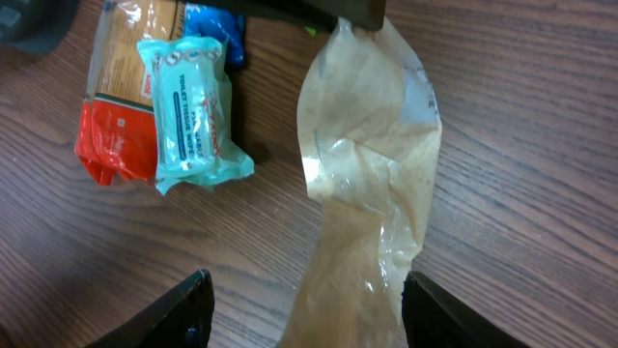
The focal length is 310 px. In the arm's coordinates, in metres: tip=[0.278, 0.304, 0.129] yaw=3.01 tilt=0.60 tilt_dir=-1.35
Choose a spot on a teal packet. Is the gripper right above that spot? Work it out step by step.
Teal packet: pixel (203, 159)
Going straight down, the gripper lands at: (350, 245)
Error right in the image ≈ -0.102 m
Error up in the image ≈ 0.060 m
Image right, in the arm's axes = (cos(yaw), sin(yaw)) = (cos(3.01), sin(3.01)) = (-0.991, 0.131)
Image up, in the arm's axes = (-sin(yaw), cos(yaw)) = (-0.131, -0.991)
Move = error right * image right + error up * image up = -0.102 * (-0.991, 0.131) + 0.060 * (-0.131, -0.991) = (0.093, -0.073) m
New position = tip + move = (0.278, 0.304) + (0.093, -0.073) = (0.371, 0.231) m
Distance to move = sqrt(0.093^2 + (-0.073)^2) = 0.118 m
Lined up (within 0.02 m)? 0.118 >= 0.02, so no
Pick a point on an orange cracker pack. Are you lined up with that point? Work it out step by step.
Orange cracker pack: pixel (117, 135)
Going straight down, the gripper lands at: (350, 245)
Error right in the image ≈ -0.172 m
Error up in the image ≈ 0.080 m
Image right, in the arm's axes = (cos(yaw), sin(yaw)) = (cos(3.01), sin(3.01)) = (-0.991, 0.131)
Image up, in the arm's axes = (-sin(yaw), cos(yaw)) = (-0.131, -0.991)
Move = error right * image right + error up * image up = -0.172 * (-0.991, 0.131) + 0.080 * (-0.131, -0.991) = (0.160, -0.102) m
New position = tip + move = (0.278, 0.304) + (0.160, -0.102) = (0.438, 0.202) m
Distance to move = sqrt(0.160^2 + (-0.102)^2) = 0.190 m
Lined up (within 0.02 m)? 0.190 >= 0.02, so no
